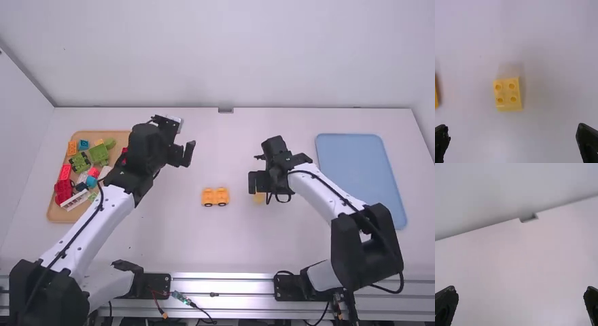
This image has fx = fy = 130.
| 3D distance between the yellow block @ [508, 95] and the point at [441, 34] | 12.1 cm. |
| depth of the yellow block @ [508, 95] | 15.9 cm. |
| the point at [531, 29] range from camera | 16.2 cm. |
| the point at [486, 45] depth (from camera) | 17.1 cm. |
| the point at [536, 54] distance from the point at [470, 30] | 8.9 cm. |
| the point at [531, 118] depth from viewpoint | 18.6 cm. |
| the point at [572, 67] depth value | 16.6 cm. |
